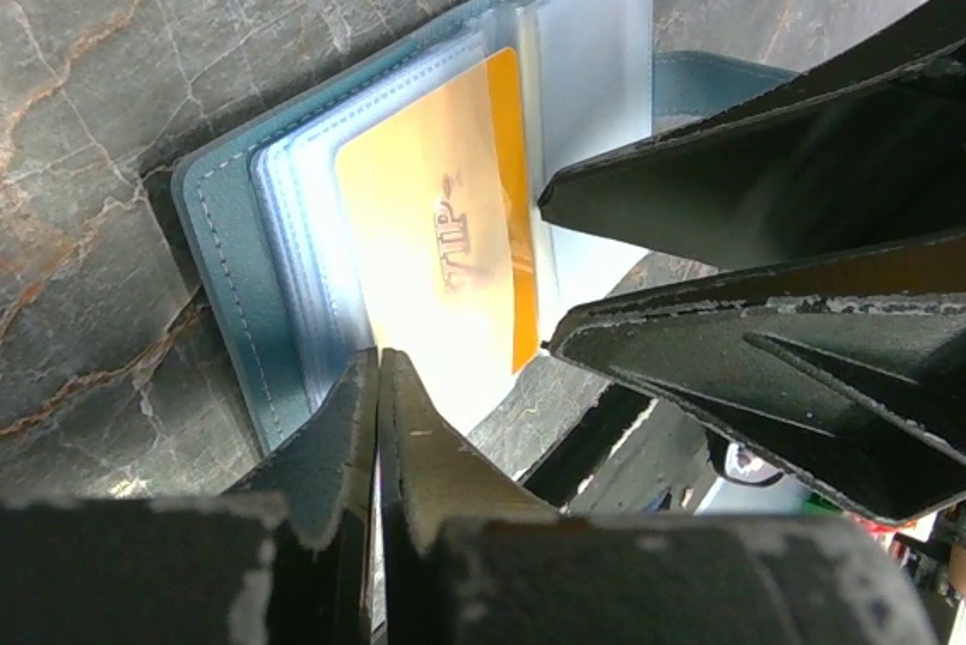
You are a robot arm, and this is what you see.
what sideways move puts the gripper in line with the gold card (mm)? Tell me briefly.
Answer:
About 11 millimetres to the right.
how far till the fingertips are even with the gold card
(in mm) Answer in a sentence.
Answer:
The gold card is 30 millimetres ahead.
